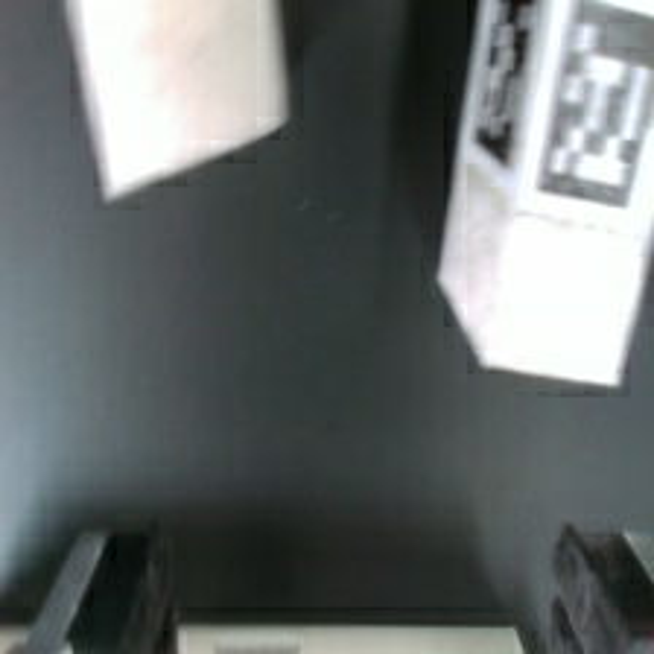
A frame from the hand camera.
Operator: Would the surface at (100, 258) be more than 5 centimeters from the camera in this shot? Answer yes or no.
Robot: yes
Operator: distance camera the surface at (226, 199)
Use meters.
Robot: 0.11 meters
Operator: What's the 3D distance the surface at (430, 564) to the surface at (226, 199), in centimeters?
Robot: 9 centimeters
